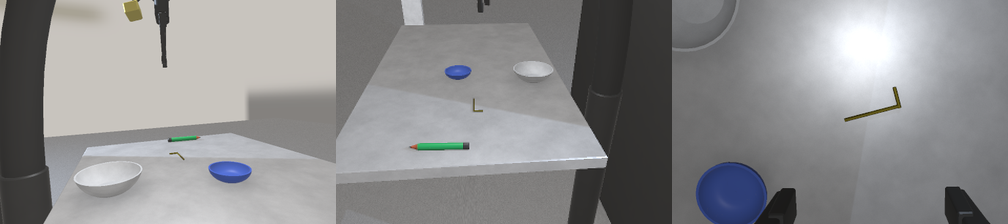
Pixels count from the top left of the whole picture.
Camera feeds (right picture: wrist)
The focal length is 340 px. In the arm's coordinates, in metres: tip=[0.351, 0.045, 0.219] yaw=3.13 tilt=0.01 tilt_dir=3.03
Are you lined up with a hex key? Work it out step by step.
Hex key: at (878, 111)
Going straight down, the gripper lands at: (865, 85)
Offset right in the picture ≈ 0.014 m
Offset up in the picture ≈ -0.028 m
Picture right, in the arm's axes = (cos(yaw), sin(yaw)) = (cos(3.13), sin(3.13)) = (-1.000, 0.012)
Picture up, in the arm's axes = (-sin(yaw), cos(yaw)) = (-0.012, -1.000)
Move = offset right × picture right + offset up × picture up = 0.014 × (-1.000, 0.012) + (-0.028) × (-0.012, -1.000) = (-0.014, 0.028) m
New position = tip + move = (0.351, 0.045) + (-0.014, 0.028) = (0.337, 0.073) m
Distance to move = √((-0.014)² + 0.028²) = 0.031 m
Lined up (within 0.02 m)? 0.031 ≥ 0.02, so no
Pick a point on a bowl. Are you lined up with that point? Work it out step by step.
Bowl: at (731, 194)
Going straight down, the gripper lands at: (865, 85)
Offset right in the picture ≈ -0.162 m
Offset up in the picture ≈ -0.129 m
Picture right, in the arm's axes = (cos(yaw), sin(yaw)) = (cos(3.13), sin(3.13)) = (-1.000, 0.012)
Picture up, in the arm's axes = (-sin(yaw), cos(yaw)) = (-0.012, -1.000)
Move = offset right × picture right + offset up × picture up = -0.162 × (-1.000, 0.012) + (-0.129) × (-0.012, -1.000) = (0.164, 0.127) m
New position = tip + move = (0.351, 0.045) + (0.164, 0.127) = (0.515, 0.172) m
Distance to move = √(0.164² + 0.127²) = 0.207 m
Lined up (within 0.02 m)? 0.207 ≥ 0.02, so no
